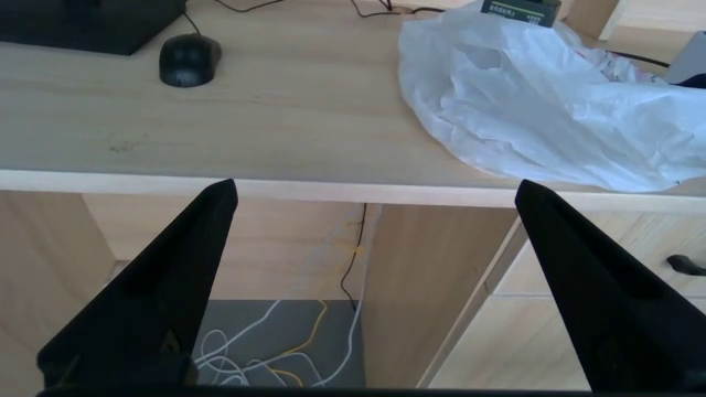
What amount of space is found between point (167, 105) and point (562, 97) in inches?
12.10

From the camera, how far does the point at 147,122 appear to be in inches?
11.19

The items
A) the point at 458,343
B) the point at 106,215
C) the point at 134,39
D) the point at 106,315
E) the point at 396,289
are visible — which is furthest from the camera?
the point at 106,215

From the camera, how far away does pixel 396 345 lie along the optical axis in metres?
0.720

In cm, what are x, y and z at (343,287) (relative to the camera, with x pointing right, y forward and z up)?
(-2.7, 114.9, -26.1)

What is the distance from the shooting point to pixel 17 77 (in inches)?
12.47

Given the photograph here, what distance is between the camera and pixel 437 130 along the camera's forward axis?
303 mm

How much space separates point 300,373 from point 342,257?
352 mm

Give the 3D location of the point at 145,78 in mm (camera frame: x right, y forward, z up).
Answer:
(-195, 337, 119)

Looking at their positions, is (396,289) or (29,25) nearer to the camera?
(29,25)

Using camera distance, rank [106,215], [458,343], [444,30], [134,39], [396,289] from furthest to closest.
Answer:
[106,215] → [396,289] → [458,343] → [134,39] → [444,30]

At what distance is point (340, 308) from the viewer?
1.167m

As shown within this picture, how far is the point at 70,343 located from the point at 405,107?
32.5 centimetres

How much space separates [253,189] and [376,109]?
0.153 m

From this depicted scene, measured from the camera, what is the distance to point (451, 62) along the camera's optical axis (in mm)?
296

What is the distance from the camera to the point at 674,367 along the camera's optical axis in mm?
65

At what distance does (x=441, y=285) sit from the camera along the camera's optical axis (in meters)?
0.484

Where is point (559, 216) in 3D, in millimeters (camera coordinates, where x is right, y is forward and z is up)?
(62, 108, -3)

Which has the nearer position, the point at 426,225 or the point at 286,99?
the point at 286,99

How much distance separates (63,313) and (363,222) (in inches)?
27.95

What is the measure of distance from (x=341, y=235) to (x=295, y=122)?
0.684 meters

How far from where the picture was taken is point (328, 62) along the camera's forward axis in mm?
411

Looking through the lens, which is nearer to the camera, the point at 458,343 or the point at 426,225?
the point at 458,343
